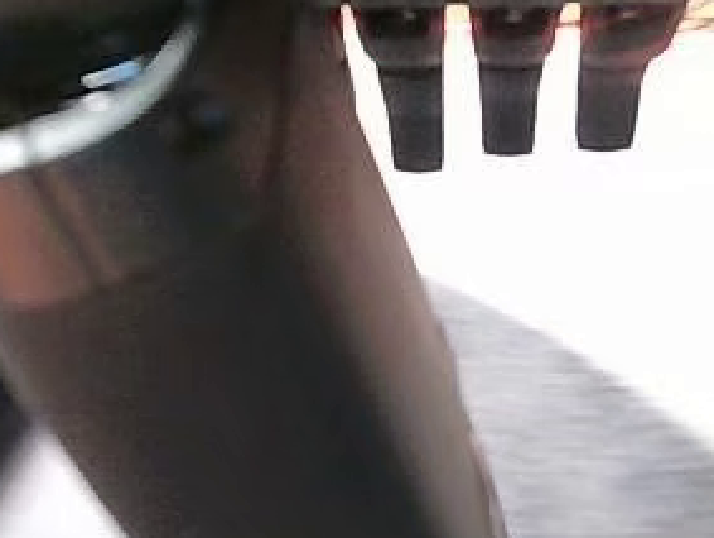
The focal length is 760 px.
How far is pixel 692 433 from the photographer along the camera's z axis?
1.443 ft

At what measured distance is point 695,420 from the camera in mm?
443

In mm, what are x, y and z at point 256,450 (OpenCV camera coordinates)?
(-9, 16, 69)

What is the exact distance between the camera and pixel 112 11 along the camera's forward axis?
0.192 feet

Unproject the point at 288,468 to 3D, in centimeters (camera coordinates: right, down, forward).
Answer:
(-0.6, 1.8, 7.1)

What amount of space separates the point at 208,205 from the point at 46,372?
2.3cm

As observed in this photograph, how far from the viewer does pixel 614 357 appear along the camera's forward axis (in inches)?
20.11

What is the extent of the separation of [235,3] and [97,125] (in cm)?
1.5

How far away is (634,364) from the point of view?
49.5cm

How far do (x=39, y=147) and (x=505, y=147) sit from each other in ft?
0.317

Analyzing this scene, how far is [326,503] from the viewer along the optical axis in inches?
3.03

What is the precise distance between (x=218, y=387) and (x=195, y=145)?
2.0 cm

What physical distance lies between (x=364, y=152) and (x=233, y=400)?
2.9 centimetres

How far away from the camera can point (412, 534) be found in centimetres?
9.3

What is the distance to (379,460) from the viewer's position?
75 millimetres

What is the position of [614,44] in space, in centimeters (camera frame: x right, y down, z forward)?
(3.7, -3.2, 10.4)

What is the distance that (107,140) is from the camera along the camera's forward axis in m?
0.057

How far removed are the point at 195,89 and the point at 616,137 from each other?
0.090 m
